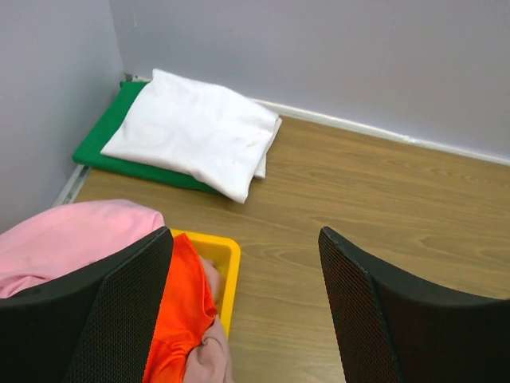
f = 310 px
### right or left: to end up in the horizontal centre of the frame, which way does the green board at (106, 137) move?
Right.

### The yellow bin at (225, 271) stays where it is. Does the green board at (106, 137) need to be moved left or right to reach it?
Right.

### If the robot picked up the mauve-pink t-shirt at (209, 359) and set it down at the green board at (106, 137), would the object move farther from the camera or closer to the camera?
Farther.

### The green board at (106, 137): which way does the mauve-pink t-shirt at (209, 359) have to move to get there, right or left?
Left.

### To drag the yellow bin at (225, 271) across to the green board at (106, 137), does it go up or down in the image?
Up.

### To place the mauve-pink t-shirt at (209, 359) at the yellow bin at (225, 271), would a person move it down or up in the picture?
Up.

